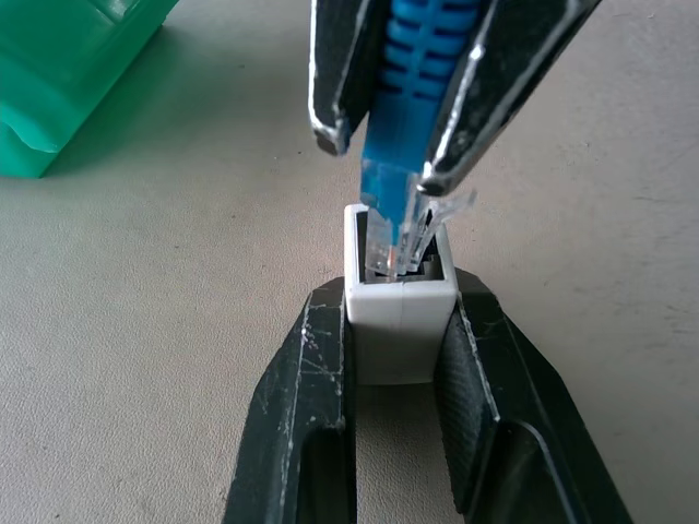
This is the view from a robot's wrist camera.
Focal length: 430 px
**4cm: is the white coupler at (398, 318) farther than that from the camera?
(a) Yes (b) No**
(a) Yes

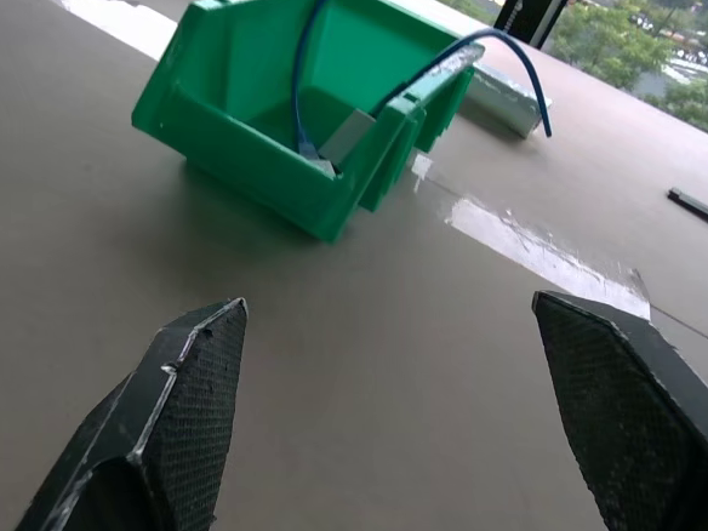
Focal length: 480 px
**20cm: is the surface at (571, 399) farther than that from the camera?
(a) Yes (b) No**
(b) No

